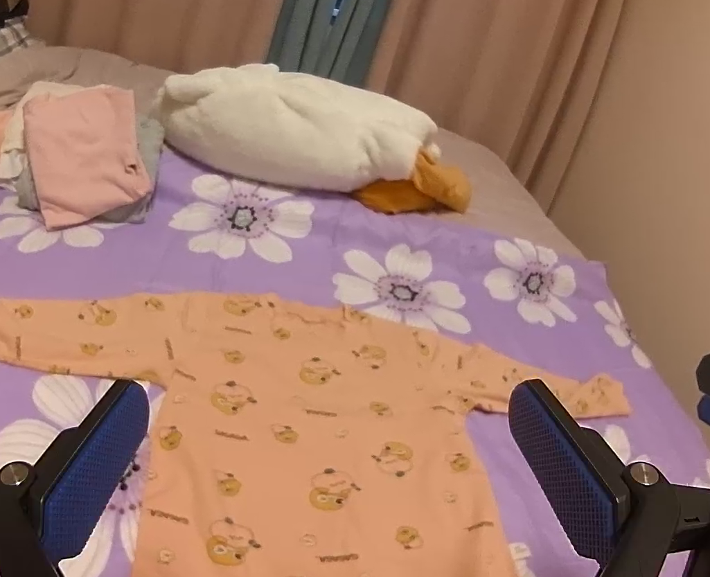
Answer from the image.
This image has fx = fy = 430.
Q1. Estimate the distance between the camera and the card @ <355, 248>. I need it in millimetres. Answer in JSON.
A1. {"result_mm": null}

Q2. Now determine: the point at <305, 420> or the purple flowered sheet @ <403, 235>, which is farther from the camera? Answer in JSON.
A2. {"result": "purple flowered sheet @ <403, 235>"}

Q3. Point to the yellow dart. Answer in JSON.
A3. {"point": null}

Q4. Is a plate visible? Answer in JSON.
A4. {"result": false}

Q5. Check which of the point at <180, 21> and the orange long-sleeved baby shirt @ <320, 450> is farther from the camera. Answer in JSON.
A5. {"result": "point at <180, 21>"}

